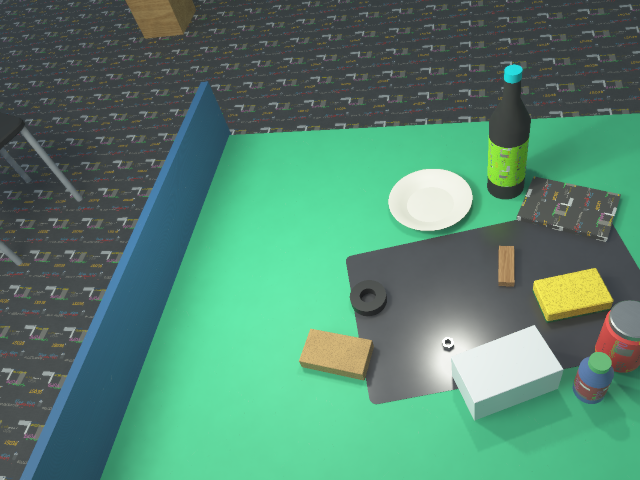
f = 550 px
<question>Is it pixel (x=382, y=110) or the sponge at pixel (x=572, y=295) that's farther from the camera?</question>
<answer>Pixel (x=382, y=110).</answer>
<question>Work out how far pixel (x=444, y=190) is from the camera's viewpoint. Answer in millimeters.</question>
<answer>~1229 mm.</answer>
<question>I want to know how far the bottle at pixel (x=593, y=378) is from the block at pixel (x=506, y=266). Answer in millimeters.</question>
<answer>~283 mm.</answer>
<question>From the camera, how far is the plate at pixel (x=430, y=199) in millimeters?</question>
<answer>~1222 mm.</answer>
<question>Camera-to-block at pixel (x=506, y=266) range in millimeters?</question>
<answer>~1065 mm.</answer>
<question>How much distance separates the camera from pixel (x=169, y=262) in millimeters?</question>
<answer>~1218 mm.</answer>
